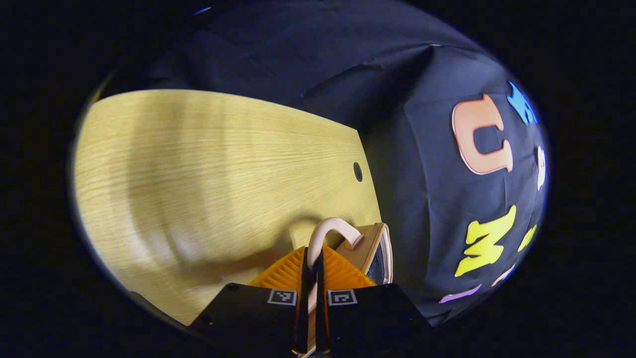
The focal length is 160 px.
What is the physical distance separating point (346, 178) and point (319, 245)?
19.5 centimetres

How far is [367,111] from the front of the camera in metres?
0.449

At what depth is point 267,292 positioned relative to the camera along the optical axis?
6.1 cm

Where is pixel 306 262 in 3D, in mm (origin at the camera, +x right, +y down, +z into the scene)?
(-8, 76, 113)

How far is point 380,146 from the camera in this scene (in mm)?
459

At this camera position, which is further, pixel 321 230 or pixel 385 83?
pixel 385 83

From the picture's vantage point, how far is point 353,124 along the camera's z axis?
19.27 inches

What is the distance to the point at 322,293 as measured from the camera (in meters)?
0.072

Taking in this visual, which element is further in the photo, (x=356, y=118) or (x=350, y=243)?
(x=356, y=118)

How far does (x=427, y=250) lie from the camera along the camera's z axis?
0.422 meters

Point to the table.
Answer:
[198,174]

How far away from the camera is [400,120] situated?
40.0cm

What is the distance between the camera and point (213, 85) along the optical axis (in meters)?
0.331

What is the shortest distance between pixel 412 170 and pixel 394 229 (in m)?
0.243

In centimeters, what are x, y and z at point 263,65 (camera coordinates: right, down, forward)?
(-15.0, -36.5, 30.8)

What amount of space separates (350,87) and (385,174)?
0.341m

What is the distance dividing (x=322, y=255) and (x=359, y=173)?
0.299m

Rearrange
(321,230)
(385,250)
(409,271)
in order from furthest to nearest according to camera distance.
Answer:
(409,271) → (385,250) → (321,230)
